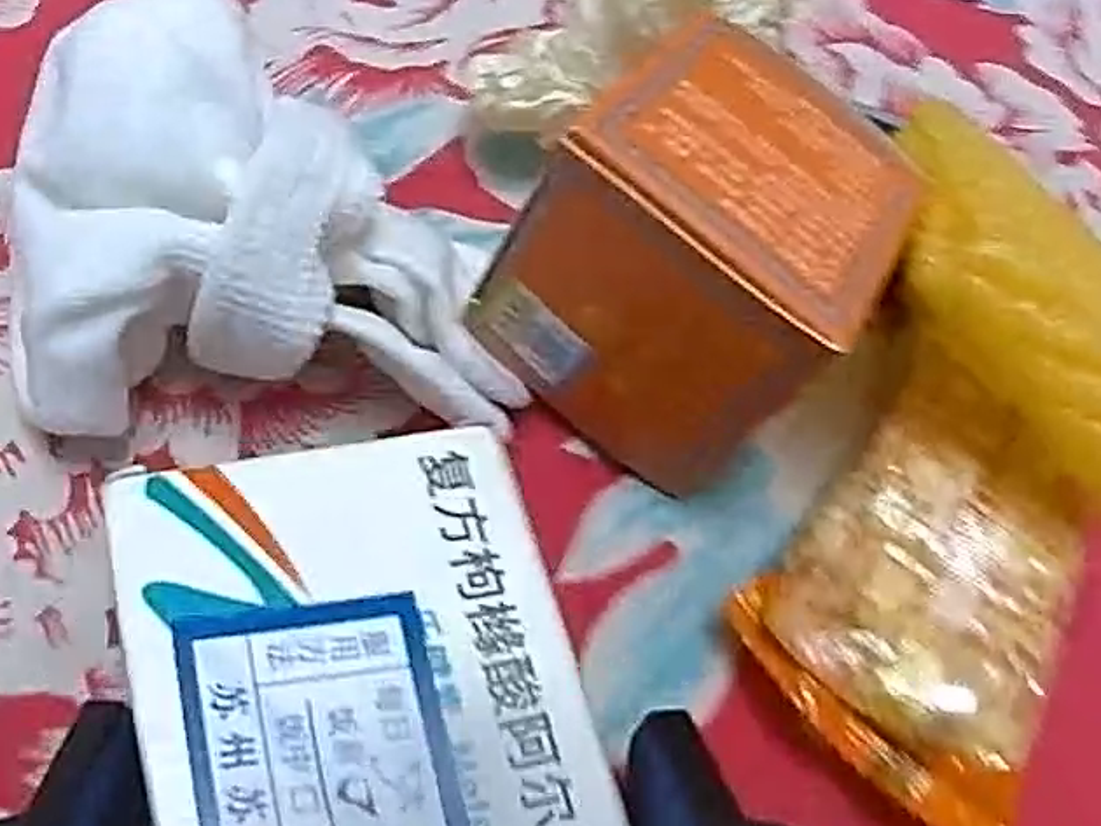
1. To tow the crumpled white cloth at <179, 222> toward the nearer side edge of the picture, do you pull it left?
Yes.
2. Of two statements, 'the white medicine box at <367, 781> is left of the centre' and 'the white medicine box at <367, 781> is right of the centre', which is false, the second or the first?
The second.
